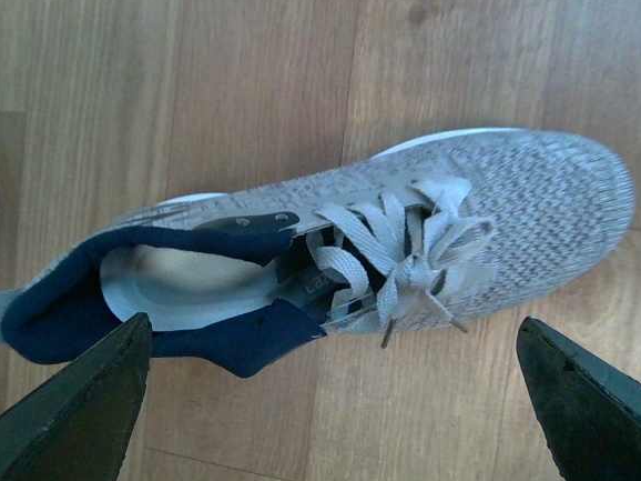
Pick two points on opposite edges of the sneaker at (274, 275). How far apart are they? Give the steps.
Physical size ~ 25.7 cm
Edge pixels: (7, 342), (631, 186)
Apparent size = sqrt((631 - 7)**2 + (342 - 186)**2) = 643 px
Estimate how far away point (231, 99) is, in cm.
26.3
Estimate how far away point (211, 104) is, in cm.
26.5
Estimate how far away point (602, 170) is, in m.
0.191
